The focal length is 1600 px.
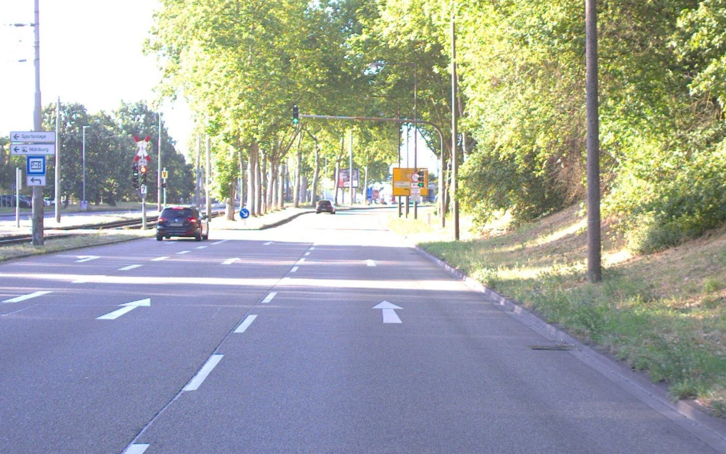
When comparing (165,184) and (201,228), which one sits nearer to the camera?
(201,228)

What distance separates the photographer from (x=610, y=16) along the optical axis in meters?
25.6

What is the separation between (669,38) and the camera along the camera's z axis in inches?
1153

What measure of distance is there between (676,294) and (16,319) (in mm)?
9058

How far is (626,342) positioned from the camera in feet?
53.6

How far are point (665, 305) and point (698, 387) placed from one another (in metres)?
8.89

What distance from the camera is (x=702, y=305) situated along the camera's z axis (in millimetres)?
21015

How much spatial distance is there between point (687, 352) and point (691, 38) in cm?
1467

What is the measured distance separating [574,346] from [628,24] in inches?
527

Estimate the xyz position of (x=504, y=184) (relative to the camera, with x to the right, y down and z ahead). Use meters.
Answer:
(5.14, -1.53, 58.00)

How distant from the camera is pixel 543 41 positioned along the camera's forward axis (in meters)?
29.9

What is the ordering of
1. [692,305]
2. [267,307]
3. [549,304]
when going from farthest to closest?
[267,307], [549,304], [692,305]

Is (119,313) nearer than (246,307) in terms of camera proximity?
Yes

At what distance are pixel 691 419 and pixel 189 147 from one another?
213ft

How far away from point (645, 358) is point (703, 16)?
1421cm

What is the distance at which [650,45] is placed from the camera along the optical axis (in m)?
31.8

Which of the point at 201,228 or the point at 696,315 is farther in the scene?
the point at 201,228

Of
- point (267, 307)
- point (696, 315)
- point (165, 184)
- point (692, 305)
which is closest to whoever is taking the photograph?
point (696, 315)

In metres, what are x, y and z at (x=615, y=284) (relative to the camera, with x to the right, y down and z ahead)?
(4.00, 0.90, 25.23)

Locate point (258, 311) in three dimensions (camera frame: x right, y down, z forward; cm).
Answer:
(-151, 121, 2299)

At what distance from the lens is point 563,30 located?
2984 centimetres

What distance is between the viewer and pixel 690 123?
99.9 ft

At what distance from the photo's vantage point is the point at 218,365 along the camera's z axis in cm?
1547
